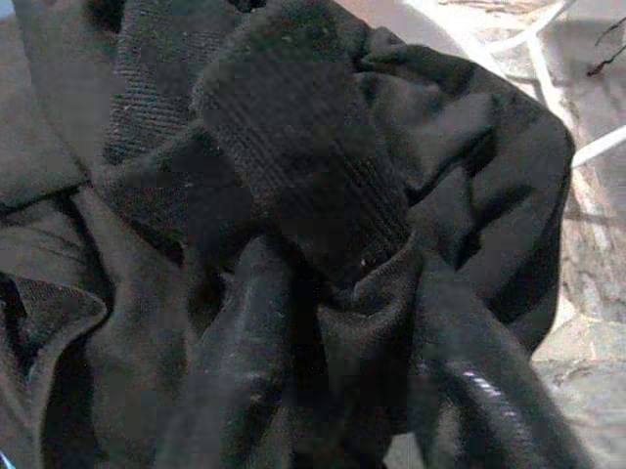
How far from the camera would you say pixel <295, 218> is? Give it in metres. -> The camera is 0.07 metres from pixel <295, 218>.
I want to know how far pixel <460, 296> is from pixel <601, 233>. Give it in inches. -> They're about 37 inches apart.
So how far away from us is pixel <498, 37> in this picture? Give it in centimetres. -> Looks like 110 centimetres.
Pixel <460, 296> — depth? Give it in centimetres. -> Estimated at 7 centimetres.
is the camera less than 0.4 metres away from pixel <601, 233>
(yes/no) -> No
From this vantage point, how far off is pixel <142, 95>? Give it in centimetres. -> Estimated at 9 centimetres.
